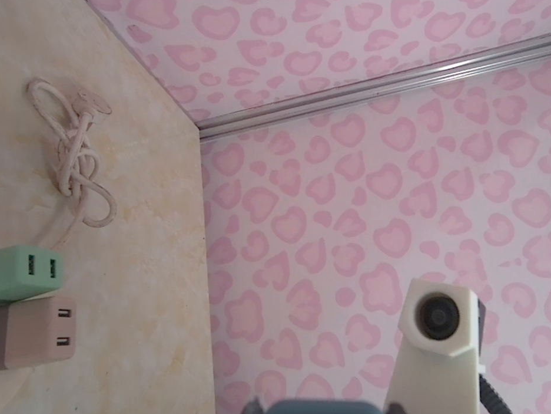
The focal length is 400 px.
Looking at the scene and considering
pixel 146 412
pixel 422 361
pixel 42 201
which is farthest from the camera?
pixel 146 412

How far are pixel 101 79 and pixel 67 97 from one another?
0.080 m

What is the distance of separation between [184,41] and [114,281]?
37.8 cm

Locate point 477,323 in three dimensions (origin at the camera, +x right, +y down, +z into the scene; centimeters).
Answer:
(10.1, 5.4, 18.6)

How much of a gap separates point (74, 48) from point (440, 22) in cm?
57.4

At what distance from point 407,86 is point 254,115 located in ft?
1.059

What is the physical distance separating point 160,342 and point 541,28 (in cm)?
84.8

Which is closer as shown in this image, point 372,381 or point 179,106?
point 372,381

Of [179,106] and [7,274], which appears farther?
[179,106]

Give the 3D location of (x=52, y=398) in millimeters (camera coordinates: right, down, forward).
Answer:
(-191, 157, 375)

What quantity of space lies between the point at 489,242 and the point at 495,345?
0.170 m

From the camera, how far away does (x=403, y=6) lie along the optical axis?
63.7cm

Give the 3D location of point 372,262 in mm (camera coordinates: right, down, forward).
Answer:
(186, 99, 733)

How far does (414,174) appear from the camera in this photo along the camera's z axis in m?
0.755

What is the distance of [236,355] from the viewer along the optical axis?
2.471ft

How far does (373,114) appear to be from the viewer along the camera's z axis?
80.9 cm

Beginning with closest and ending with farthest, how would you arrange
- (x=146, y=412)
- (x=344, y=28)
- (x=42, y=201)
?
(x=42, y=201), (x=146, y=412), (x=344, y=28)

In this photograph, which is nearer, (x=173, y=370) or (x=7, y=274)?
(x=7, y=274)

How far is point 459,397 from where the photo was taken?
18.1 cm

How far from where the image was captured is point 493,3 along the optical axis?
64.6cm

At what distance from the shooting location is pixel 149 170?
0.614 meters

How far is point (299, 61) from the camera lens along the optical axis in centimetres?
73.0

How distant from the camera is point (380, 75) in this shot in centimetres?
79.0
